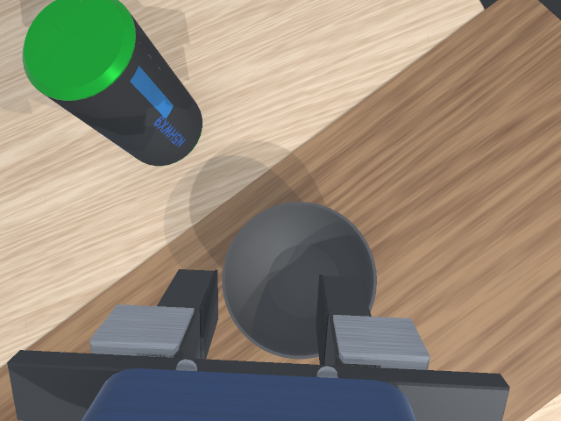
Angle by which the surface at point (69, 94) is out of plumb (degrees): 45
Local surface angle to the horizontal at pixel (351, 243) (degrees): 66
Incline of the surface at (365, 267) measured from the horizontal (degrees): 70
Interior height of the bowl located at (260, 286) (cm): 4
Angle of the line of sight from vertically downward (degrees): 14
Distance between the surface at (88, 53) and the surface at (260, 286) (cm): 18
